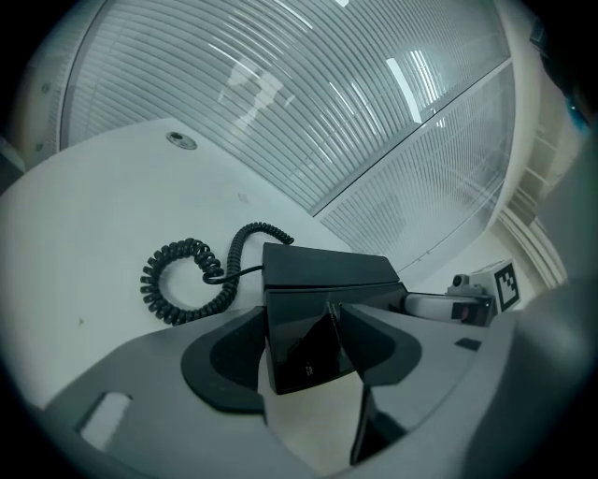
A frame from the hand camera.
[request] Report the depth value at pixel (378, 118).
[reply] 315 mm
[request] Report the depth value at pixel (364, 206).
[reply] 546 mm
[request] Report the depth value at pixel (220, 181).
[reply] 216 mm
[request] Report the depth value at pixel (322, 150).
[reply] 375 mm
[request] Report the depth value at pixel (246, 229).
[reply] 182 mm
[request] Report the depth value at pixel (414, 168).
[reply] 442 mm
